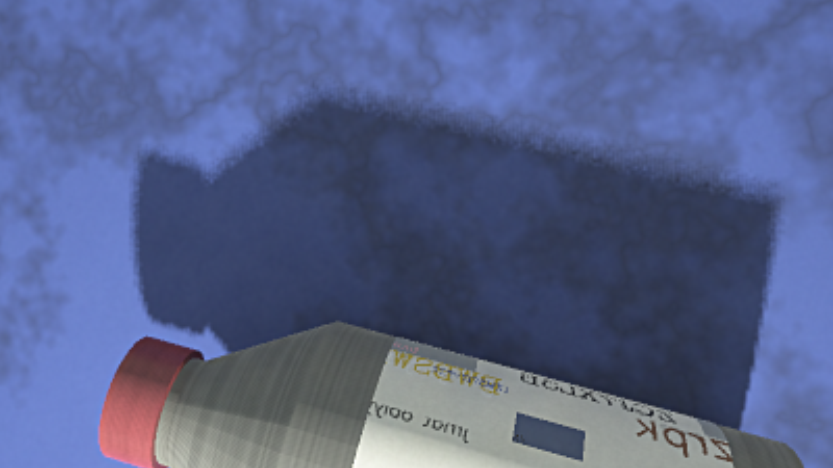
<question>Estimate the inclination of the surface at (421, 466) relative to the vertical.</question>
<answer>around 63 deg</answer>
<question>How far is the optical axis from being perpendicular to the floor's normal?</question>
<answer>around 82 deg</answer>
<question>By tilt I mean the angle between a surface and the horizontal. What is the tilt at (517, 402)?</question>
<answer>around 66 deg</answer>
